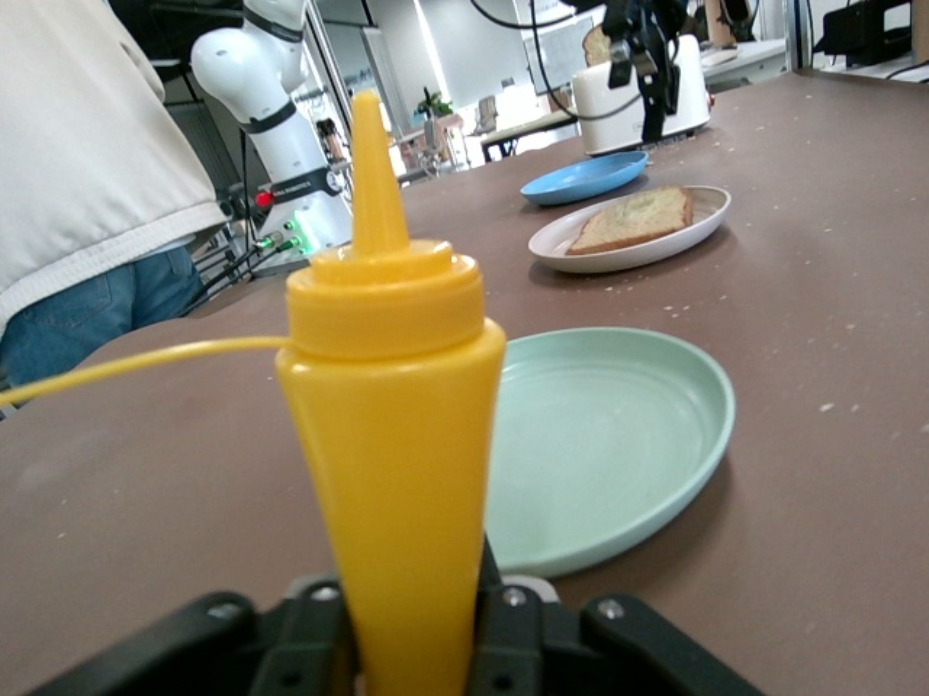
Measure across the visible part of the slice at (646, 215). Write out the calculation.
Actual span ≈ 11.0 cm
Opposite edges: (579, 235), (691, 203)
Span in the image = √((691 - 579)² + (235 - 203)²) = 116 px
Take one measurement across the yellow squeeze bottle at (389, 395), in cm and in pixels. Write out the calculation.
Actual span ≈ 3.7 cm
Opposite edges: (282, 384), (494, 407)
Span in the image = √((494 - 282)² + (407 - 384)²) = 213 px
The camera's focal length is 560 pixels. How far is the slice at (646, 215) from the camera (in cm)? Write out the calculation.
Distance from the camera = focal length × actual span / span in the image = 560 × 11.0 / 116 = 53.1 cm
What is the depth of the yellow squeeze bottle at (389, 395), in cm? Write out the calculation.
Distance from the camera = focal length × actual span / span in the image = 560 × 3.7 / 213 = 9.7 cm
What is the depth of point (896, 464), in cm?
22.0
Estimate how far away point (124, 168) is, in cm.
92.3
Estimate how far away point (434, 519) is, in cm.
10.4
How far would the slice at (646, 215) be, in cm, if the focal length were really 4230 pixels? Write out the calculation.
Distance from the camera = focal length × actual span / span in the image = 4230 × 11.0 / 116 = 401.1 cm
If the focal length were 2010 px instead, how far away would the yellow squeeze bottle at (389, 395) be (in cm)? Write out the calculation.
Distance from the camera = focal length × actual span / span in the image = 2010 × 3.7 / 213 = 34.9 cm
